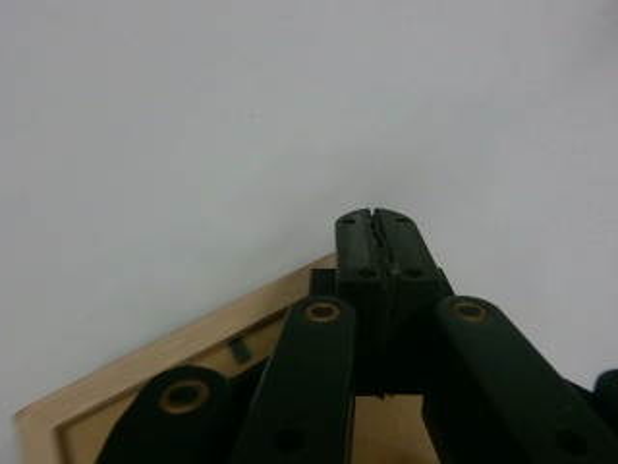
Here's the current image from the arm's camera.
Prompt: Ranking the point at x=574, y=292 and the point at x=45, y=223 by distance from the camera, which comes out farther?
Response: point at x=45, y=223

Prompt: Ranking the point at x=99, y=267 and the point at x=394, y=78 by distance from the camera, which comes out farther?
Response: point at x=394, y=78

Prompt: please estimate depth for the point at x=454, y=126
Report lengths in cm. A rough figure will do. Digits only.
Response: 18

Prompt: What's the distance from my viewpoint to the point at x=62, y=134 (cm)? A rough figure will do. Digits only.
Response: 20

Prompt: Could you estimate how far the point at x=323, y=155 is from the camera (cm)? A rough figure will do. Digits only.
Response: 18

